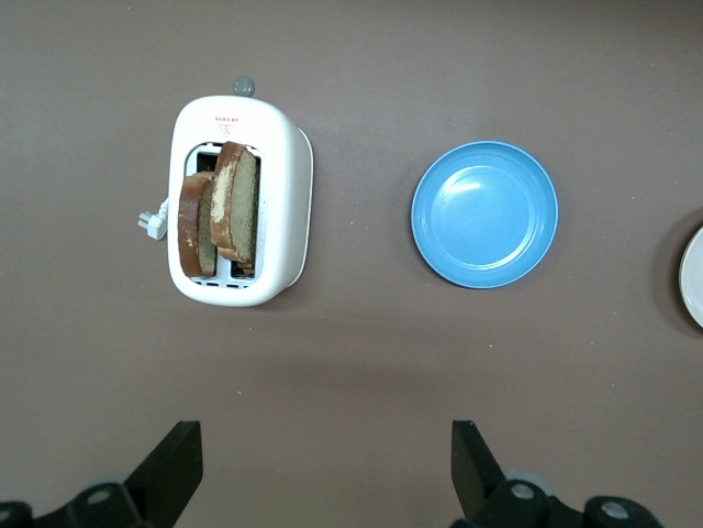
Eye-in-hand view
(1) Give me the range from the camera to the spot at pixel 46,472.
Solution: I'd say 66.7 centimeters.
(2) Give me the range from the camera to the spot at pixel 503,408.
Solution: I'd say 63.3 centimeters.
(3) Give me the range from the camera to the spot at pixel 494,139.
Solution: I'd say 58.3 centimeters.
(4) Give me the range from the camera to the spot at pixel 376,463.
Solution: I'd say 64.9 centimeters.
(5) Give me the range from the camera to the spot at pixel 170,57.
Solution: I'd say 58.0 centimeters.
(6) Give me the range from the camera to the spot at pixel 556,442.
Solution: I'd say 63.8 centimeters.
